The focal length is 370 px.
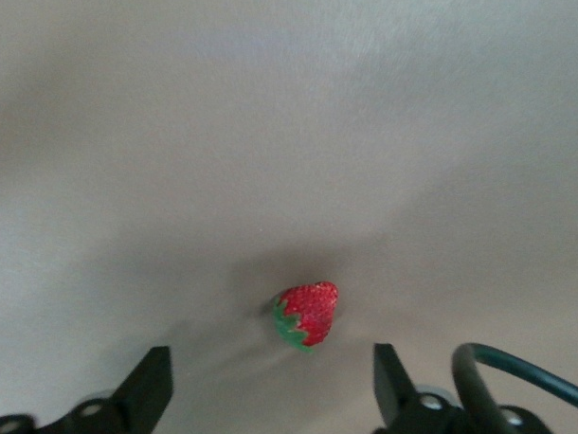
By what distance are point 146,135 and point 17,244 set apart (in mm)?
96

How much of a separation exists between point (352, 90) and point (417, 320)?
12.9cm

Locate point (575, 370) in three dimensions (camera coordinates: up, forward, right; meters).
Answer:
(-0.088, 0.204, 0.164)

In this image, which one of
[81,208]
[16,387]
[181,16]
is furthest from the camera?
[16,387]

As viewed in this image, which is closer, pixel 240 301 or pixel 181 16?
pixel 181 16

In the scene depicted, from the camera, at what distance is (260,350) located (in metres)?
0.211

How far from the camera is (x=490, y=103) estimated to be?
0.176 meters

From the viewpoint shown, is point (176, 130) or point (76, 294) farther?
point (76, 294)

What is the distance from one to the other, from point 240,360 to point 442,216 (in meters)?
0.139

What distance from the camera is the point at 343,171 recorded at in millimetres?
187

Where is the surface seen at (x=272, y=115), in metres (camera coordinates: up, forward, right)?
(0.050, 0.182, -0.008)

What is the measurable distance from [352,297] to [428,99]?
11.0cm

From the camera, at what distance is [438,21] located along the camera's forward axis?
6.67 inches

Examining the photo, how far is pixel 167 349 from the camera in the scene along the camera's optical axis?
14.7cm

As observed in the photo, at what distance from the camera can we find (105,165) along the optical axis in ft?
0.626

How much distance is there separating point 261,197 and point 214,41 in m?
0.079

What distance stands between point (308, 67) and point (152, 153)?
9.0cm

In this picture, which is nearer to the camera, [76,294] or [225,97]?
[225,97]

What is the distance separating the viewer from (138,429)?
0.118 metres

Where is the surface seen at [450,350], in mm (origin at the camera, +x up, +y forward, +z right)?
(-76, 206, 92)

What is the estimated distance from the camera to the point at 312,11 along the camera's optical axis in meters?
0.171

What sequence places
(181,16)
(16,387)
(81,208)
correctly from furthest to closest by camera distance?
(16,387) → (81,208) → (181,16)

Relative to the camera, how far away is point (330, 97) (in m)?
0.179
